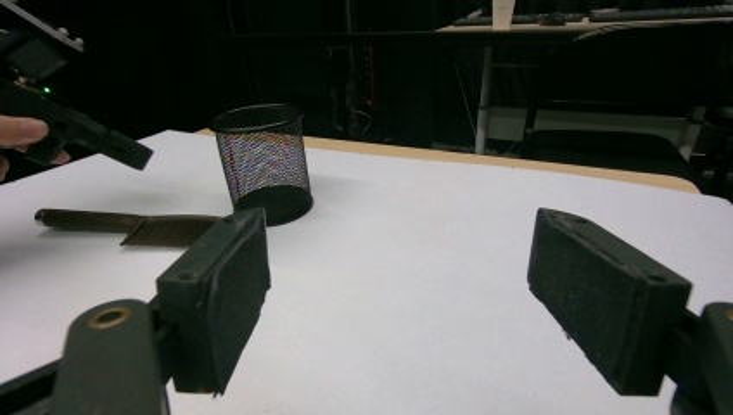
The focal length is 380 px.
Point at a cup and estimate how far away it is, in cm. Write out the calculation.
Location: (265, 163)
Edges: (224, 171), (304, 160)
Size in pixels = sqrt((304 - 224)^2 + (171 - 160)^2) = 81 px
Actual size: about 7.4 cm
Depth = focal length * actual size / size in pixels = 380 * 7.4 / 81 = 34.7 cm
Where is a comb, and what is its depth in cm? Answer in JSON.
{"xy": [128, 227], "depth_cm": 36.1}
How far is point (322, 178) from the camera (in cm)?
45.7
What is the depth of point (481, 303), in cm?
25.6
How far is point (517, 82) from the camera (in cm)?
180.0
